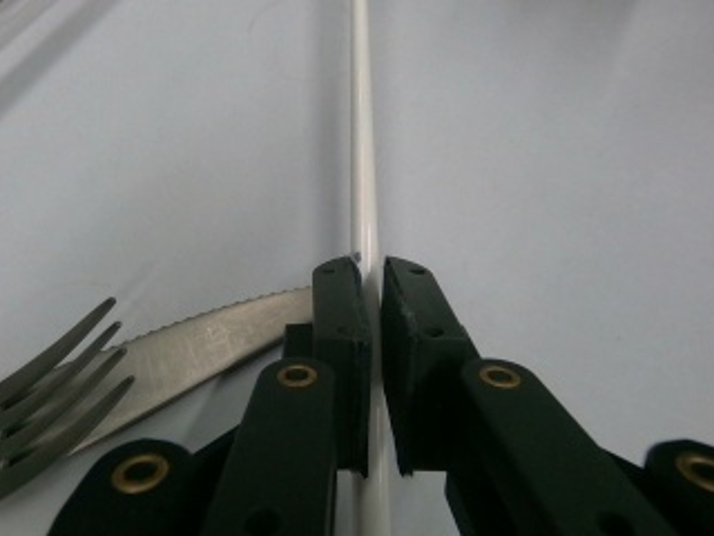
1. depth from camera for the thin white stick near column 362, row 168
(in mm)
136mm
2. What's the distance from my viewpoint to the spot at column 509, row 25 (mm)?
169mm
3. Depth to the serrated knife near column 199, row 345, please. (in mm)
111mm
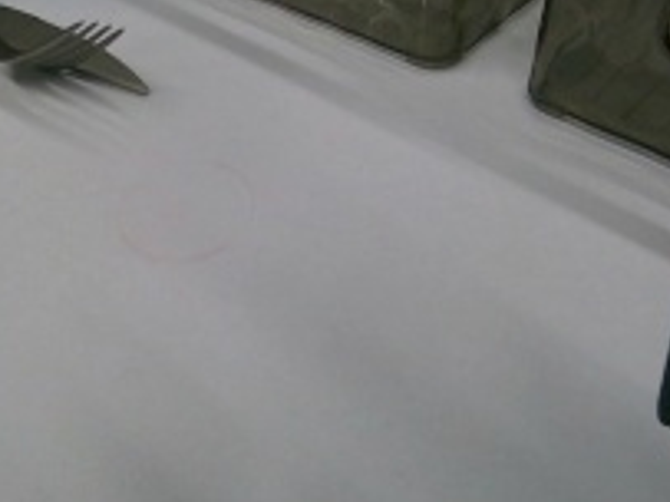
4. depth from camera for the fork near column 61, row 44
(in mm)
250mm
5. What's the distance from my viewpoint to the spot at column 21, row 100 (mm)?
236mm
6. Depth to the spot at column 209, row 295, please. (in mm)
181mm
